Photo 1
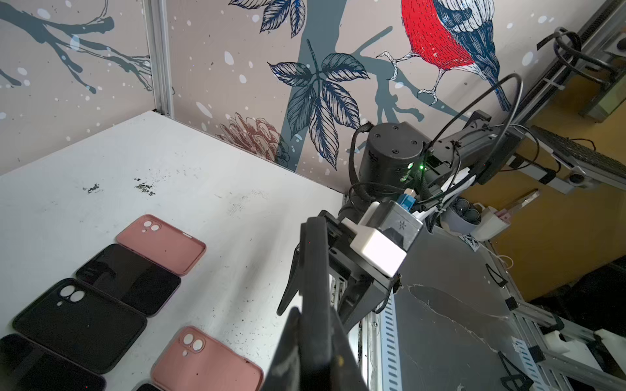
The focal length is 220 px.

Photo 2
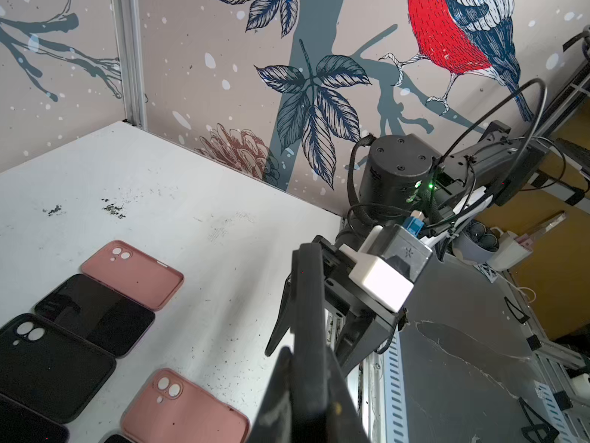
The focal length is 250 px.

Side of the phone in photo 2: left.
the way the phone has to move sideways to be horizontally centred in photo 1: right.
